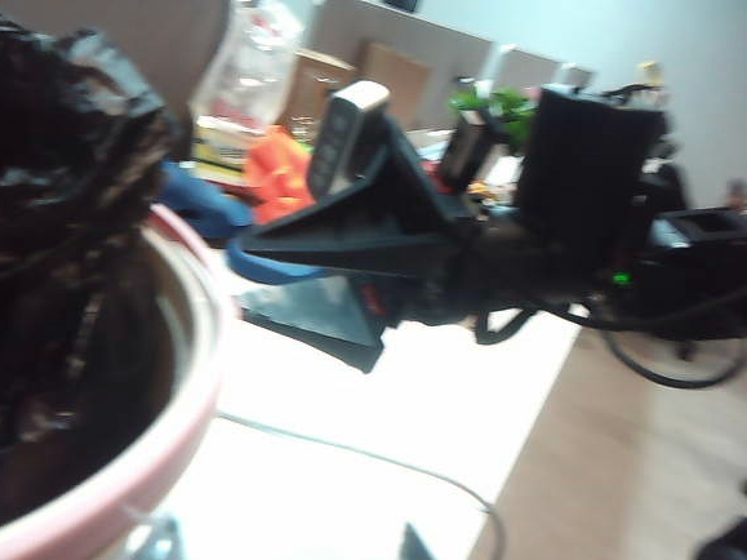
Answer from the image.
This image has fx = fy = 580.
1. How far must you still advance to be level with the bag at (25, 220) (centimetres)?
About 7.2 cm.
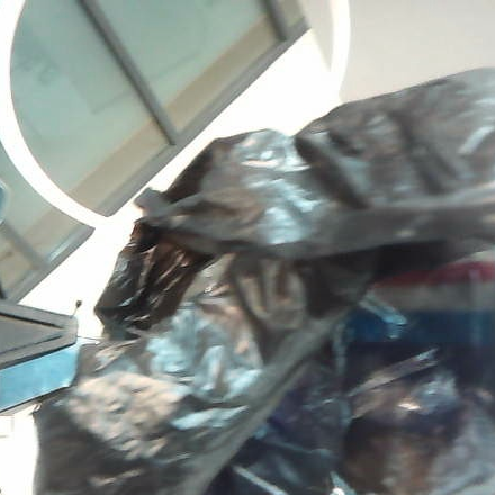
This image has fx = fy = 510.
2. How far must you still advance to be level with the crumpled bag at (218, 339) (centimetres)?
About 3.5 cm.
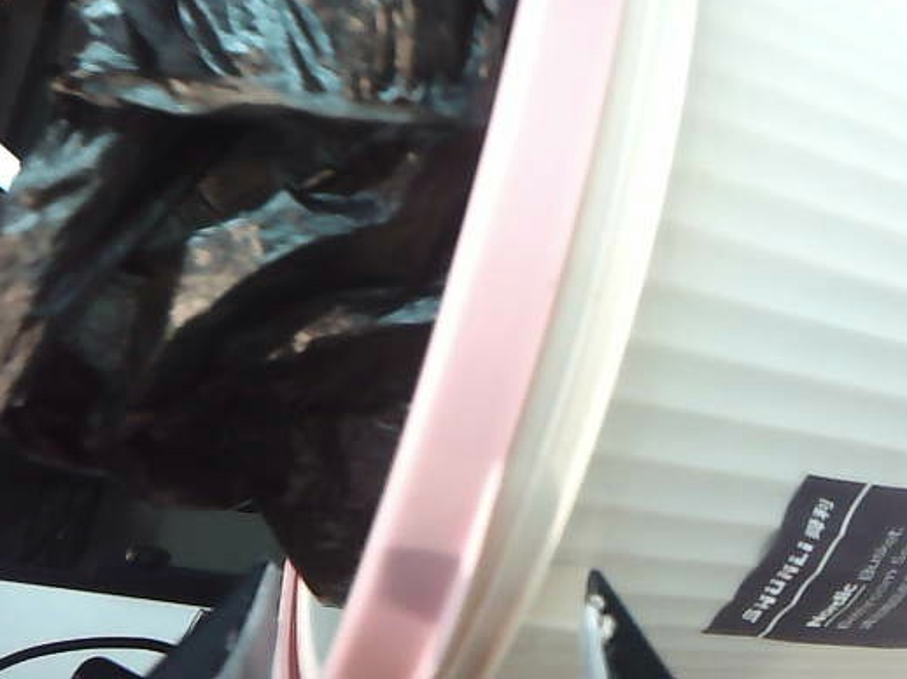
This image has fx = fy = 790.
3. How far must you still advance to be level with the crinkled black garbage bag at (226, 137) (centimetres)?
About 6.0 cm.
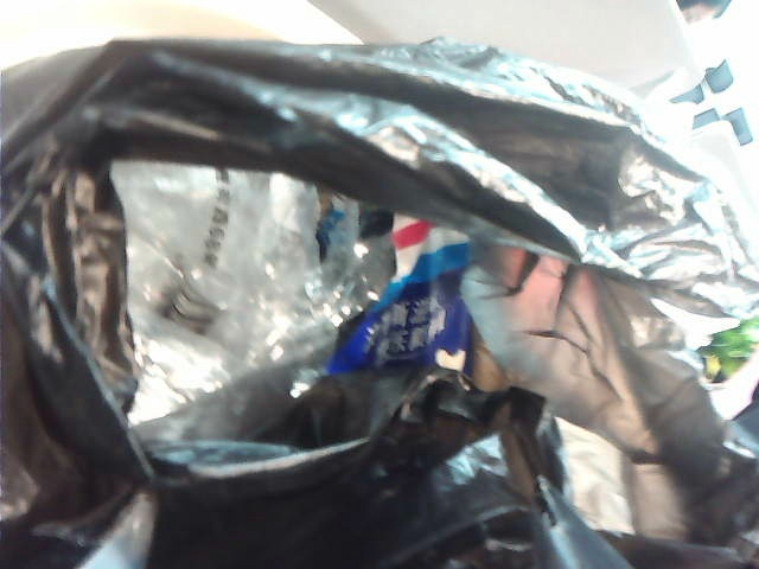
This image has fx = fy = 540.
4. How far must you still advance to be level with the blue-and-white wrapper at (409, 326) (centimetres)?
About 11.0 cm.
